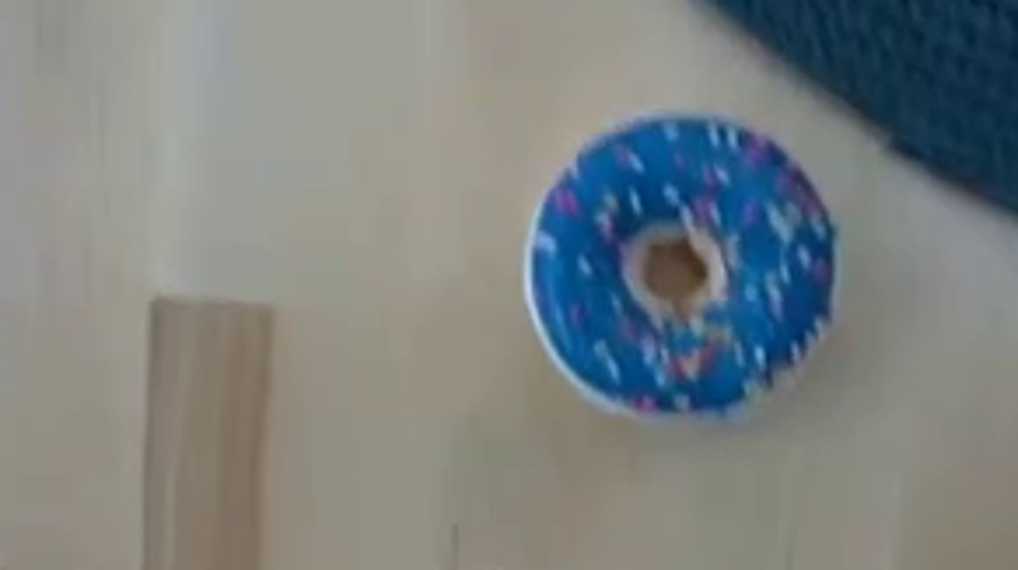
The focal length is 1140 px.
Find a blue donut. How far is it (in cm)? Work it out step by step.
Pixel: (683, 232)
Endpoints: (529, 265), (834, 265)
Span in the image = 834 - 529 = 305 px
Actual span ≈ 4.6 cm
Distance = focal length * actual span / span in the image = 1140 * 4.6 / 305 = 17.2 cm
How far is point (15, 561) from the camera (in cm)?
20.2
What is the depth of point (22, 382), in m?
0.20
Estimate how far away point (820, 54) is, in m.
0.18
